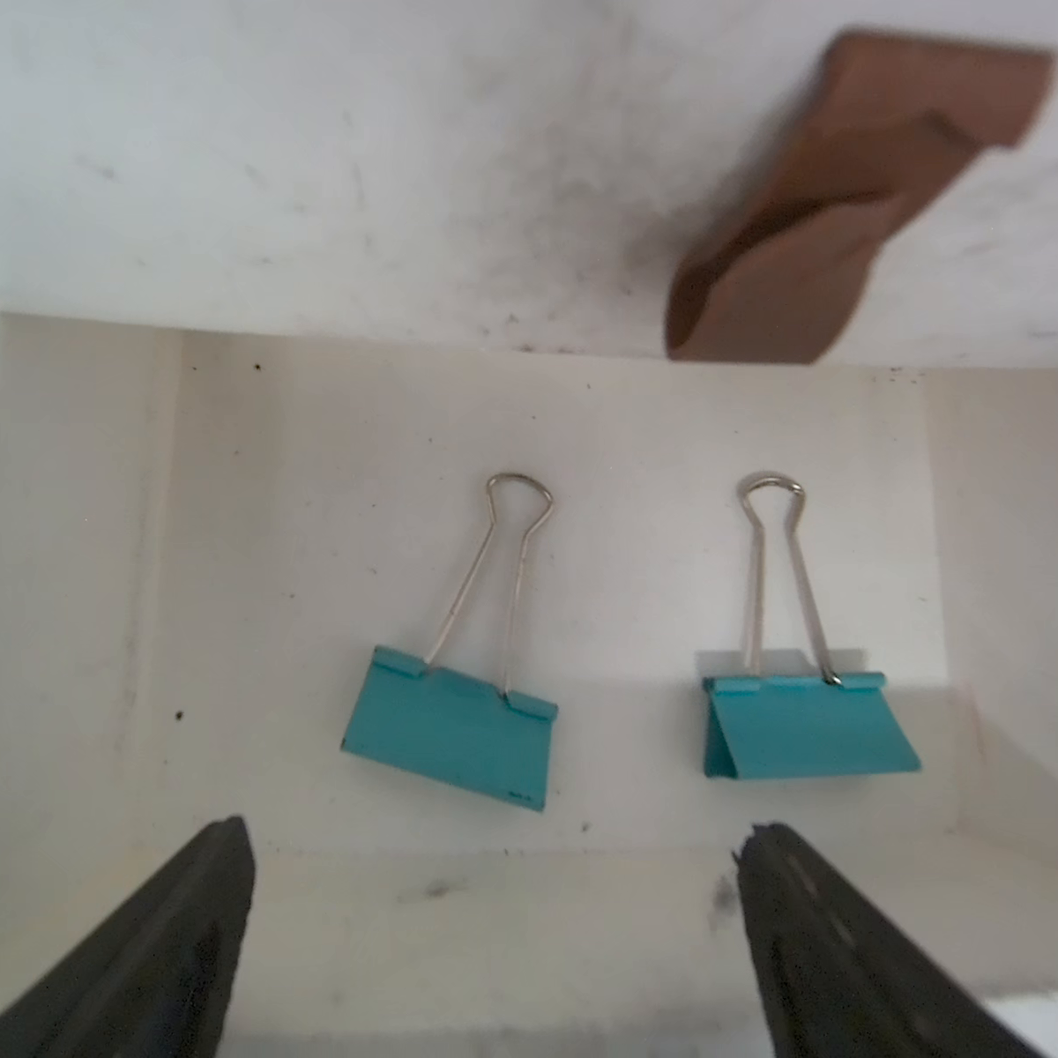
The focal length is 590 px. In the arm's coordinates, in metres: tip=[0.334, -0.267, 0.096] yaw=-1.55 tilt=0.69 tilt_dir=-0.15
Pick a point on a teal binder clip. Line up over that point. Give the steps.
Teal binder clip: pixel (458, 729)
Where the gripper would land: (476, 781)
Gap right in the picture ≈ -0.005 m
Gap up in the picture ≈ 0.011 m
Picture right, in the arm's axes = (cos(yaw), sin(yaw)) = (cos(-1.55), sin(-1.55)) = (0.021, -1.000)
Picture up, in the arm's axes = (-sin(yaw), cos(yaw)) = (1.000, 0.021)
Move = gap right * picture right + gap up * picture up = -0.005 * (0.021, -1.000) + 0.011 * (1.000, 0.021) = (0.011, 0.005) m
New position = tip + move = (0.334, -0.267) + (0.011, 0.005) = (0.345, -0.262) m
Length of the move = sqrt(0.011^2 + 0.005^2) = 0.012 m
Lined up to begin with (within 0.02 m)? 0.012 < 0.02, so yes
